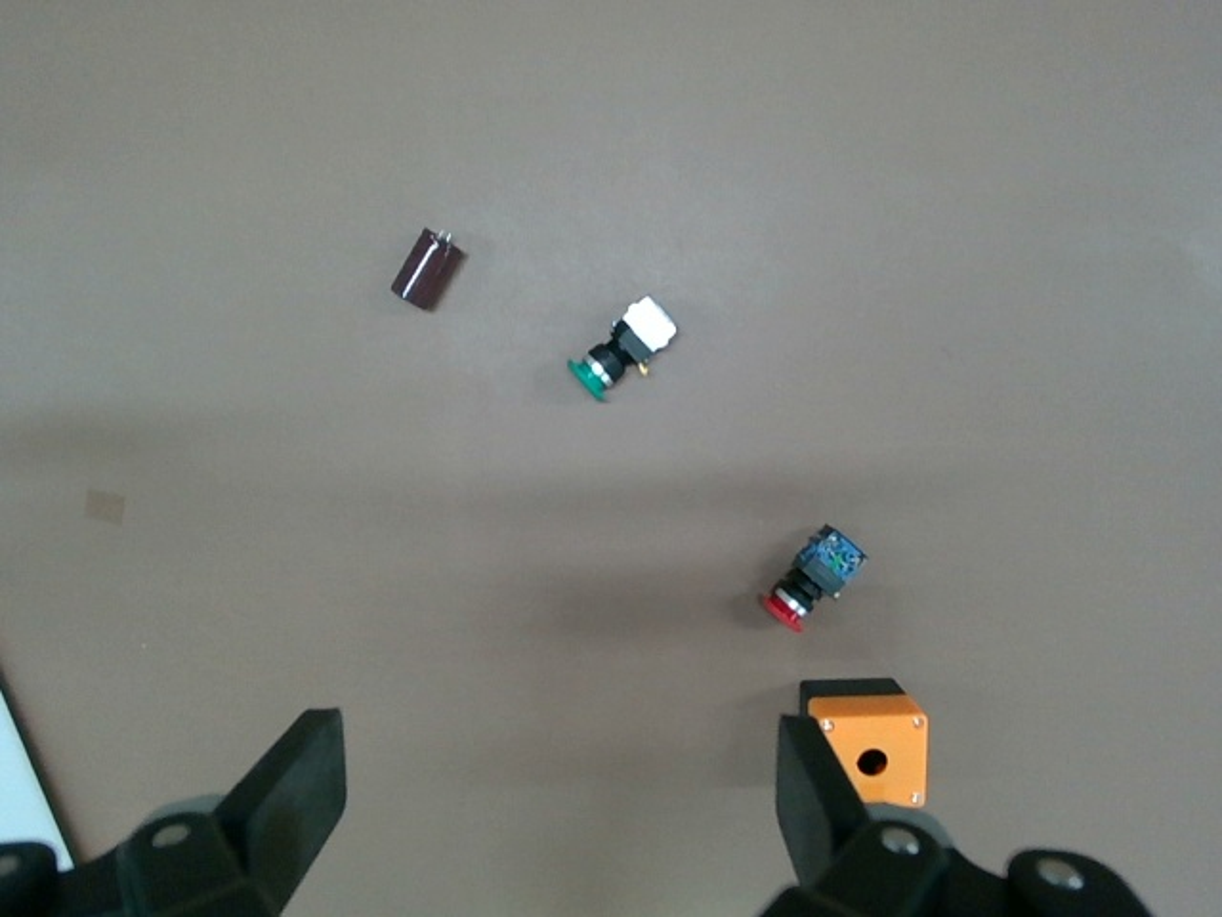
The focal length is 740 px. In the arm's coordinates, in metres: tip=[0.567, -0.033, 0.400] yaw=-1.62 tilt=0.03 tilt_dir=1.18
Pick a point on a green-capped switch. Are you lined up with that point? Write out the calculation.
Green-capped switch: at (621, 350)
Where the gripper would land: (611, 484)
Offset right in the picture ≈ 0.008 m
Offset up in the picture ≈ 0.100 m
Picture right, in the arm's axes = (cos(yaw), sin(yaw)) = (cos(-1.62), sin(-1.62)) = (-0.049, -0.999)
Picture up, in the arm's axes = (-sin(yaw), cos(yaw)) = (0.999, -0.049)
Move = offset right * picture right + offset up * picture up = 0.008 * (-0.049, -0.999) + 0.100 * (0.999, -0.049) = (0.100, -0.013) m
Goal = tip + move = (0.567, -0.033) + (0.100, -0.013) = (0.667, -0.046) m
Distance to move = sqrt(0.100^2 + (-0.013)^2) = 0.101 m
Lined up (within 0.02 m)? 0.101 >= 0.02, so no
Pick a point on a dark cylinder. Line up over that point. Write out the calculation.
Dark cylinder: at (428, 268)
Where the gripper would land: (611, 484)
Offset right in the picture ≈ -0.127 m
Offset up in the picture ≈ 0.158 m
Picture right, in the arm's axes = (cos(yaw), sin(yaw)) = (cos(-1.62), sin(-1.62)) = (-0.049, -0.999)
Picture up, in the arm's axes = (-sin(yaw), cos(yaw)) = (0.999, -0.049)
Move = offset right * picture right + offset up * picture up = -0.127 * (-0.049, -0.999) + 0.158 * (0.999, -0.049) = (0.164, 0.119) m
Goal = tip + move = (0.567, -0.033) + (0.164, 0.119) = (0.731, 0.086) m
Distance to move = sqrt(0.164^2 + 0.119^2) = 0.203 m
Lined up before the move (within 0.02 m)? 0.203 >= 0.02, so no
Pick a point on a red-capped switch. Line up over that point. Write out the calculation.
Red-capped switch: at (812, 575)
Where the gripper would land: (611, 484)
Offset right in the picture ≈ 0.147 m
Offset up in the picture ≈ -0.066 m
Picture right, in the arm's axes = (cos(yaw), sin(yaw)) = (cos(-1.62), sin(-1.62)) = (-0.049, -0.999)
Picture up, in the arm's axes = (-sin(yaw), cos(yaw)) = (0.999, -0.049)
Move = offset right * picture right + offset up * picture up = 0.147 * (-0.049, -0.999) + (-0.066) * (0.999, -0.049) = (-0.073, -0.144) m
Goal = tip + move = (0.567, -0.033) + (-0.073, -0.144) = (0.494, -0.177) m
Distance to move = sqrt((-0.073)^2 + (-0.144)^2) = 0.161 m
Lined up before the move (within 0.02 m)? 0.161 >= 0.02, so no
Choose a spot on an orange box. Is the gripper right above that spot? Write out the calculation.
Orange box: at (869, 746)
Where the gripper would land: (611, 484)
Offset right in the picture ≈ 0.183 m
Offset up in the picture ≈ -0.182 m
Picture right, in the arm's axes = (cos(yaw), sin(yaw)) = (cos(-1.62), sin(-1.62)) = (-0.049, -0.999)
Picture up, in the arm's axes = (-sin(yaw), cos(yaw)) = (0.999, -0.049)
Move = offset right * picture right + offset up * picture up = 0.183 * (-0.049, -0.999) + (-0.182) * (0.999, -0.049) = (-0.191, -0.174) m
Goal = tip + move = (0.567, -0.033) + (-0.191, -0.174) = (0.376, -0.207) m
Distance to move = sqrt((-0.191)^2 + (-0.174)^2) = 0.258 m
Lined up (within 0.02 m)? 0.258 >= 0.02, so no
